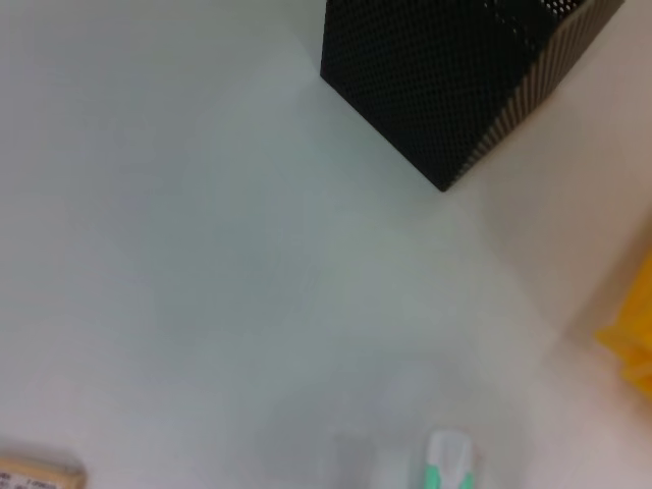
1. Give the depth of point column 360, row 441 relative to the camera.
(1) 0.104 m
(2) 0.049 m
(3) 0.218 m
3
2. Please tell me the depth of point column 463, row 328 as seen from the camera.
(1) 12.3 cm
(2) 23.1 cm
2
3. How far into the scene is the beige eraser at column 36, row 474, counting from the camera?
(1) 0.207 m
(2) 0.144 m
1
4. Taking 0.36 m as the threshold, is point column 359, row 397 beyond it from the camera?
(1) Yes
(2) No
2
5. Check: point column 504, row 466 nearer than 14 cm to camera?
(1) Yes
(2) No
2
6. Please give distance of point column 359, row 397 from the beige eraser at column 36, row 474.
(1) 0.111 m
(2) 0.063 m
1
